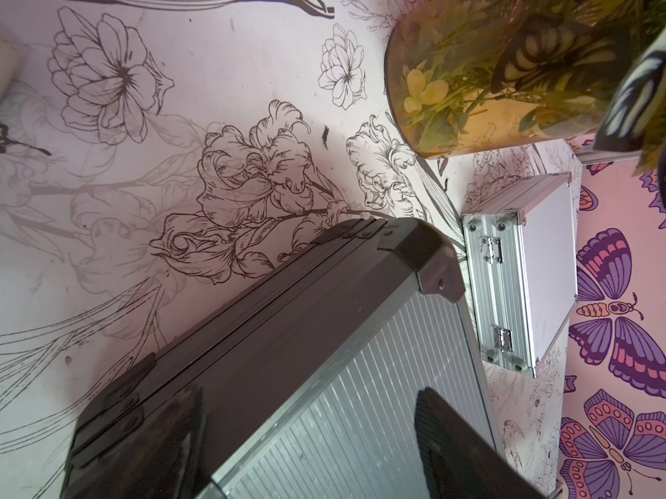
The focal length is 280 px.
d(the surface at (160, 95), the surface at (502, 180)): 46.0 centimetres
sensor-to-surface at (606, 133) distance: 14.3 centimetres
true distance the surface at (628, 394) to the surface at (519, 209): 60.2 centimetres
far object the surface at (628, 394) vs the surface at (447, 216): The surface at (628, 394)
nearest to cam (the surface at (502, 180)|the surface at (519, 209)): The surface at (519, 209)
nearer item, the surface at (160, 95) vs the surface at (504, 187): The surface at (160, 95)
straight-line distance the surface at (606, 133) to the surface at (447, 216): 21.3 centimetres
